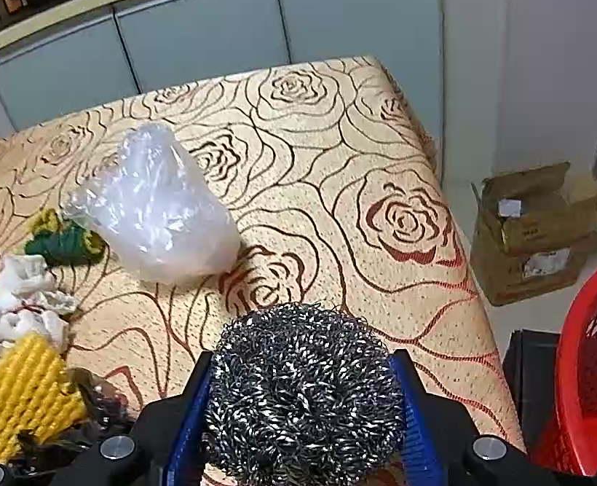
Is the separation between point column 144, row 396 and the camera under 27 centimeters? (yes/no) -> yes
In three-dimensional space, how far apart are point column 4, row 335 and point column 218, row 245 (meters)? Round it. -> 0.13 meters
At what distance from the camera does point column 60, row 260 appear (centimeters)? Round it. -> 28 centimeters
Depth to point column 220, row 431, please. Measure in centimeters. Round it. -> 9 centimeters
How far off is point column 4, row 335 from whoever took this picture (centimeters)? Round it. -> 20 centimeters
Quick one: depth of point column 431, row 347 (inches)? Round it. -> 8 inches
